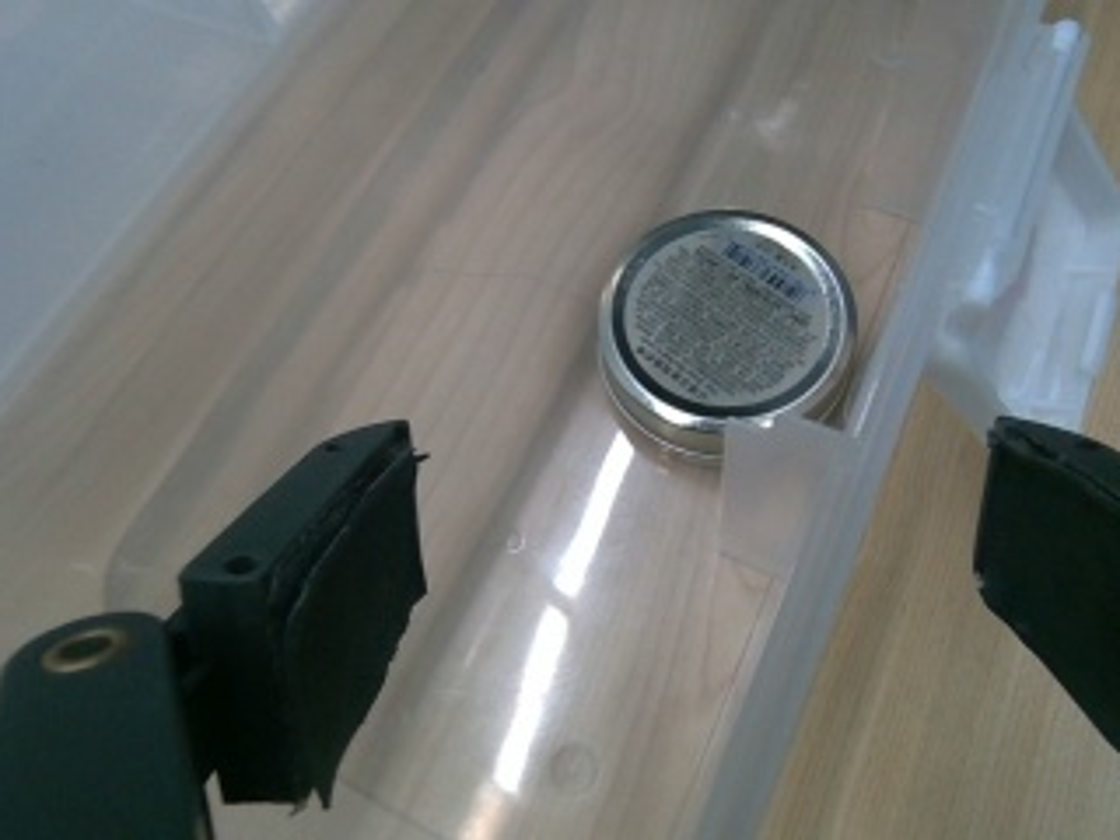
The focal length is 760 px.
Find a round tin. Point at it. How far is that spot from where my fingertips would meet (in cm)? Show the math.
Where the fingertips would meet: pixel (681, 470), depth ~ 11.4 cm
Round tin: pixel (726, 302), depth ~ 20.1 cm
Ahead = object depth - fingertip depth = 20.1 - 11.4 = 8.7 cm
Right of the fingertips ~ 1.9 cm
Down from the fingertips ~ -3.9 cm
Straight-line distance = sqrt(ahead**2 + right**2 + down**2) = sqrt(8.7**2 + 1.9**2 + (-3.9)**2) = 9.7 cm
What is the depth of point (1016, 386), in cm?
15.3
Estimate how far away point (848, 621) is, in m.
0.192
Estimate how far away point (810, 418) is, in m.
0.197
